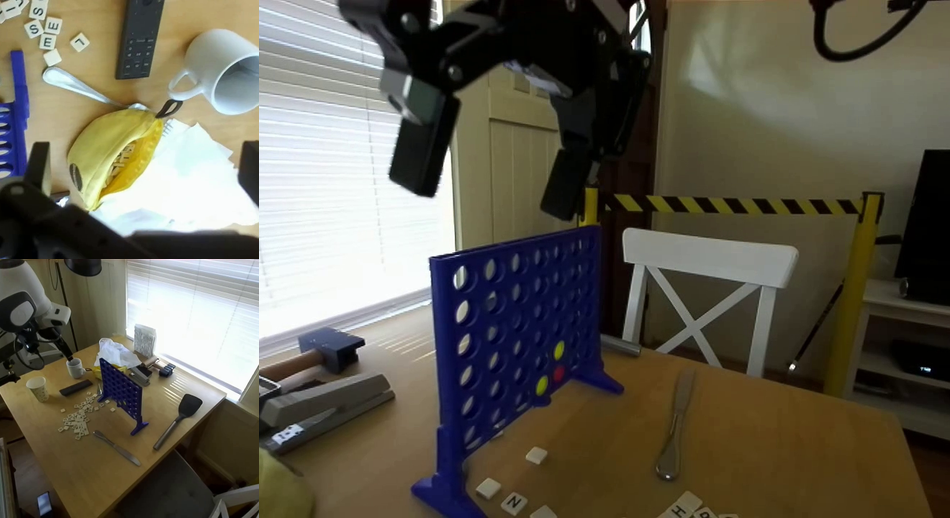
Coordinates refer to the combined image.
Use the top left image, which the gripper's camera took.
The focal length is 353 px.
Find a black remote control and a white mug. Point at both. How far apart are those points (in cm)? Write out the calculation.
Black remote control: at (147, 8), depth: about 42.1 cm
White mug: at (208, 57), depth: about 43.0 cm
Difference across the image: about 9.5 cm
Depth difference = 43.0 - 42.1 = 0.9 cm
Straight-line distance = sqrt(difference across the image^2 + depth difference^2) = sqrt(9.5^2 + 0.9^2) = 9.5 cm
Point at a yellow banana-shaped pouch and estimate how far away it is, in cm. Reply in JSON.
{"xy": [102, 137], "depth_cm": 51.5}
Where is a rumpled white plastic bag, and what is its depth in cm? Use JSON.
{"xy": [193, 185], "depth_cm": 66.9}
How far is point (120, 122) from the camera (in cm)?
50.6
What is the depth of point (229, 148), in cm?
63.8
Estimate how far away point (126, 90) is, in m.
0.516
